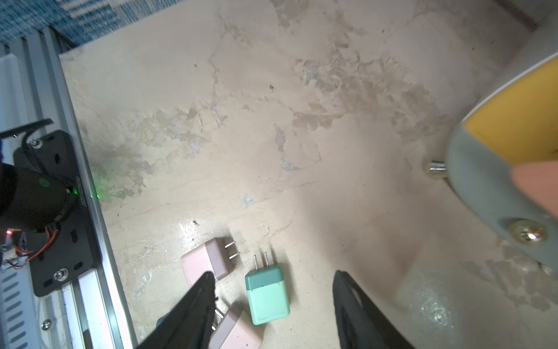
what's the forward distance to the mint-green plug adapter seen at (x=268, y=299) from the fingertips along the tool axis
0.065 m.

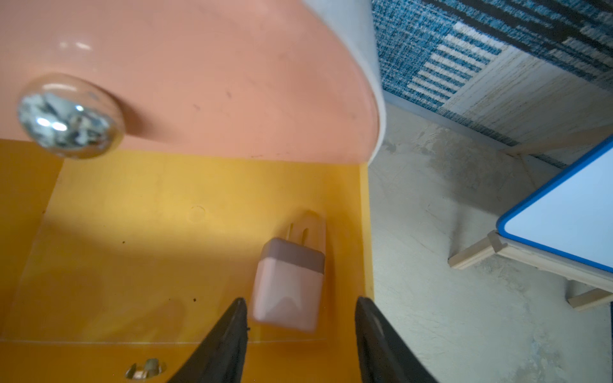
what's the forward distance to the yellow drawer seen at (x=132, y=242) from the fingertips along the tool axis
0.061 m.

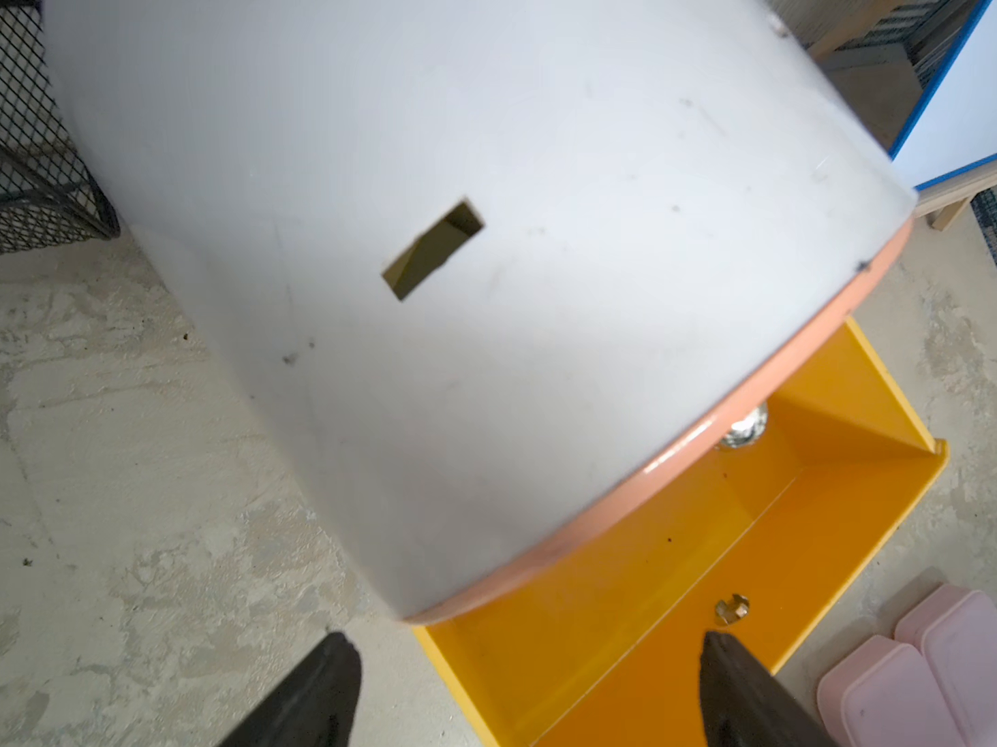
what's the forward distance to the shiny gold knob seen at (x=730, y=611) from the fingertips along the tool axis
0.087 m.

